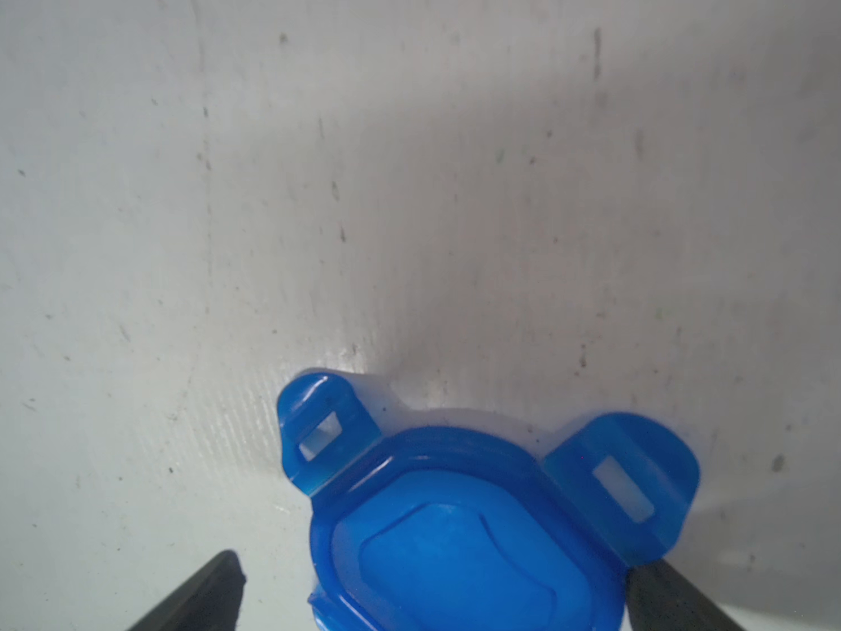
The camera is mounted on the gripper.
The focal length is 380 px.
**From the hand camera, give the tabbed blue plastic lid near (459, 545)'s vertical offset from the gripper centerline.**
Looks like 0.3 in up.

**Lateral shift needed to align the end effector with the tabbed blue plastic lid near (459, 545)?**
0.4 in to the right.

